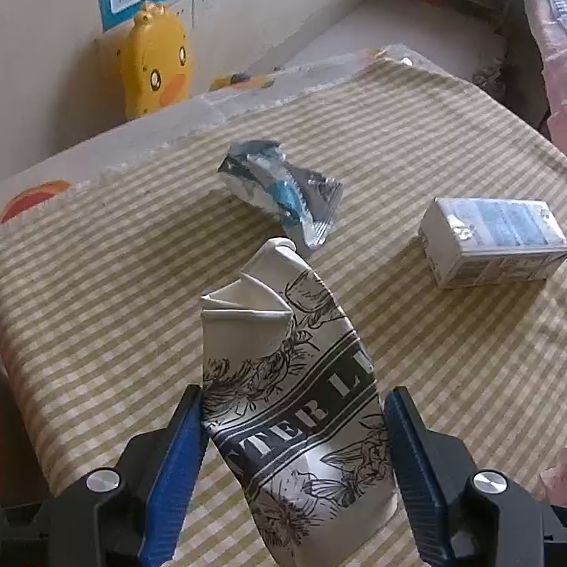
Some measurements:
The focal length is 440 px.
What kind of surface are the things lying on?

A table with a beige checked cloth

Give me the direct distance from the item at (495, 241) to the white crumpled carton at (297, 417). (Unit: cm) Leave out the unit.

22.2

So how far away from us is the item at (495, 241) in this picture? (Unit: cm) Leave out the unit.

27.5

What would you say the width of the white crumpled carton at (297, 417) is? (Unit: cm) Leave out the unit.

4.6

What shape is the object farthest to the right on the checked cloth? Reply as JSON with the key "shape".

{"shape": "rectangular box"}

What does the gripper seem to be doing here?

Picking up crumpled packaging

